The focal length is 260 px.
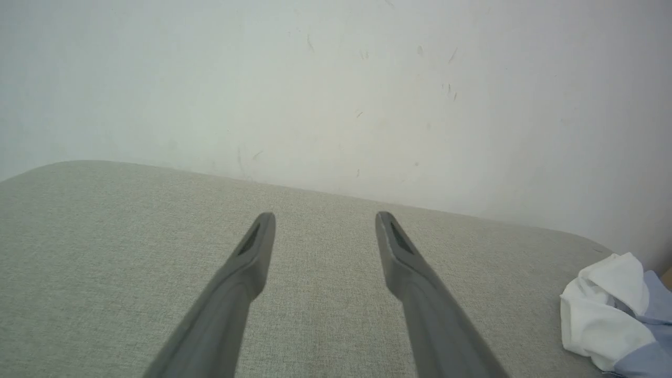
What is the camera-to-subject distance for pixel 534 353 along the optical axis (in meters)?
0.221

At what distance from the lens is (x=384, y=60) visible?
0.480m

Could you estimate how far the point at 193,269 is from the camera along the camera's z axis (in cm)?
23.6

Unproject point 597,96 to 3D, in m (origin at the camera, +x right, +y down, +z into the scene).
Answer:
(0.564, -0.185, 0.523)

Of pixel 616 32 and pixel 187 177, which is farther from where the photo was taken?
pixel 616 32

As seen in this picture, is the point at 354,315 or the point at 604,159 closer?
the point at 354,315

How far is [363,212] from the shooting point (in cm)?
39.5

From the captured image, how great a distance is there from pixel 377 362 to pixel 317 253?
119 mm

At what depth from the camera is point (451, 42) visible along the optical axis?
46.8 cm

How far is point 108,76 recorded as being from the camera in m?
0.475

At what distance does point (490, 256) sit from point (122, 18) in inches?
27.54

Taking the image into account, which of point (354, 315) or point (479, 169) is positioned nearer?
point (354, 315)

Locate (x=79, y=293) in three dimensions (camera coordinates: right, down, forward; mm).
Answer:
(-199, 87, 194)

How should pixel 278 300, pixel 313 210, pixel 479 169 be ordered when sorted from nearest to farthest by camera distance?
pixel 278 300
pixel 313 210
pixel 479 169

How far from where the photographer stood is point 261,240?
0.287ft

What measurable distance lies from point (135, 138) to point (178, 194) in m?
0.298

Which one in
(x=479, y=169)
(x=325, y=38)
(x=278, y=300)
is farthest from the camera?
(x=479, y=169)

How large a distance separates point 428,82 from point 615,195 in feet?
2.054

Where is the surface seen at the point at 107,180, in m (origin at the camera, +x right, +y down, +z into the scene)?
(-0.314, -0.003, 0.352)

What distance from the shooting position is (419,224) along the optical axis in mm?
392

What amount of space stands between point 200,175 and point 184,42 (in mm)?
245

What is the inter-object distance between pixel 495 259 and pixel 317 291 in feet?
0.827

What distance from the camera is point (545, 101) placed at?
52.6 cm
